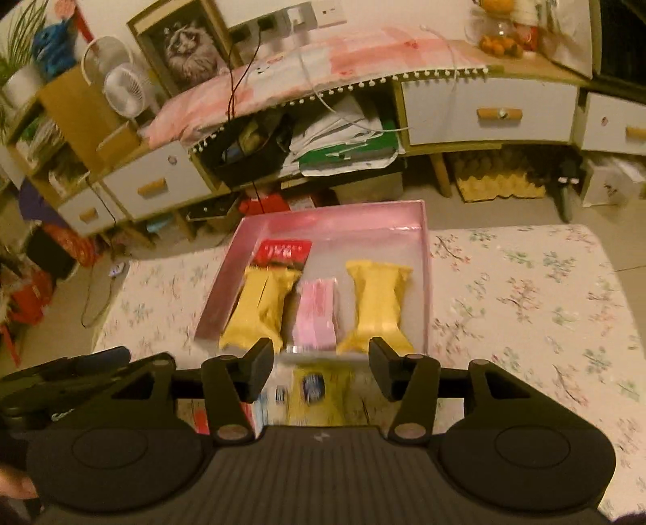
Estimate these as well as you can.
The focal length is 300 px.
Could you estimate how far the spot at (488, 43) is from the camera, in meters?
0.514
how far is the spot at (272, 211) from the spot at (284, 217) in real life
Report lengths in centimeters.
47.5
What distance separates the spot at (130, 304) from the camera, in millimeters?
442
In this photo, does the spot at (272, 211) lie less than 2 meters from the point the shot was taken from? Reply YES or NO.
YES.
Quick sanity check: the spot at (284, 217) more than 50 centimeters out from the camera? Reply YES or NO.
NO.
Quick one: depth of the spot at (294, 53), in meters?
0.597
